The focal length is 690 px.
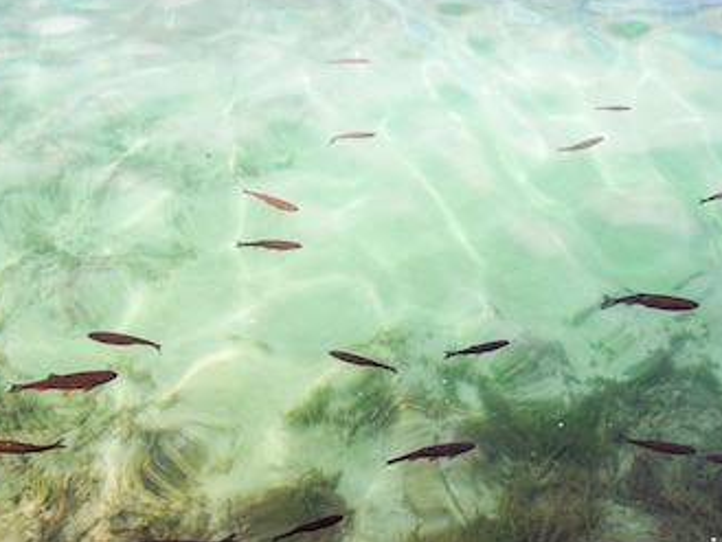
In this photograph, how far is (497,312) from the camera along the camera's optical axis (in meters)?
4.04

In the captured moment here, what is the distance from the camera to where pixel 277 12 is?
6.99 meters

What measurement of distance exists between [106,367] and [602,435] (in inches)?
104

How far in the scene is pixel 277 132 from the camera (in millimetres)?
5372

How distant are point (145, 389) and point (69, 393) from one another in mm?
365

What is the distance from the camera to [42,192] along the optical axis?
4.90 m

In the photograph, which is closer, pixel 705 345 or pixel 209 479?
pixel 209 479

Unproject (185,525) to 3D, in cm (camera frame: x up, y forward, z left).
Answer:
(-113, 306, 77)

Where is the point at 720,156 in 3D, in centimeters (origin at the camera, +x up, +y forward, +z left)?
(86, 507, -272)

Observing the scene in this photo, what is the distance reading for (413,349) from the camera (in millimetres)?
3868

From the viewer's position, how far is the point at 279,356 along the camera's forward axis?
3.85 meters

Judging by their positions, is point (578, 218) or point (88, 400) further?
point (578, 218)

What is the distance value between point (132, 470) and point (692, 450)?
2605mm

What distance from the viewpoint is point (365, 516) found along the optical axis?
3.05 metres

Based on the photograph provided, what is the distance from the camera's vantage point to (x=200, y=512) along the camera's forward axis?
310 cm

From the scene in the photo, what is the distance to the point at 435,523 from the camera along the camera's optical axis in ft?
9.85

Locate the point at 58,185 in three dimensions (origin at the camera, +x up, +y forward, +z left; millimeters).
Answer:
(576, 4948, 2066)

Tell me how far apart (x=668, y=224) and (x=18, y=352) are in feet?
13.3

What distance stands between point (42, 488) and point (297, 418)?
3.90 feet

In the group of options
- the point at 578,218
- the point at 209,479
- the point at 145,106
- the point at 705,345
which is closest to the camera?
the point at 209,479

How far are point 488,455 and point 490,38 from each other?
14.6 ft

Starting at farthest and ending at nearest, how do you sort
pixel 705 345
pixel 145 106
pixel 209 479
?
pixel 145 106 → pixel 705 345 → pixel 209 479

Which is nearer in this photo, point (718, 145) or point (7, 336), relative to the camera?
point (7, 336)
